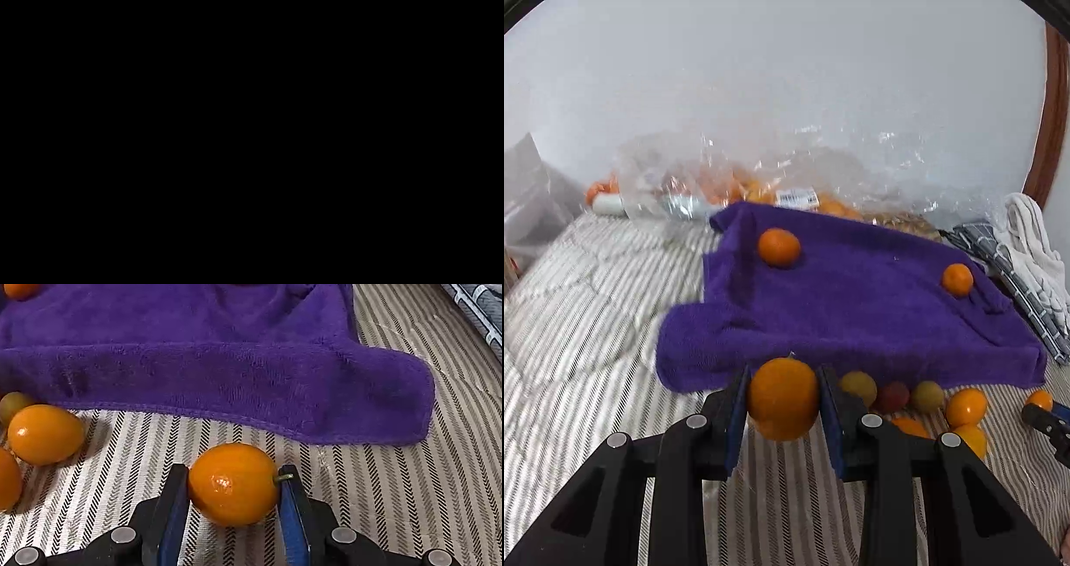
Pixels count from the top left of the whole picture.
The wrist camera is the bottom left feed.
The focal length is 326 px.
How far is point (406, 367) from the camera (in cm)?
14.0
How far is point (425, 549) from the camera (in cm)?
10.7
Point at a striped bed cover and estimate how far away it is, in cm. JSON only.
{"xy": [464, 480], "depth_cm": 12.4}
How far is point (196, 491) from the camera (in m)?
0.10
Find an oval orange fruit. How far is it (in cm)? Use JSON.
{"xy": [232, 484], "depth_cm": 10.1}
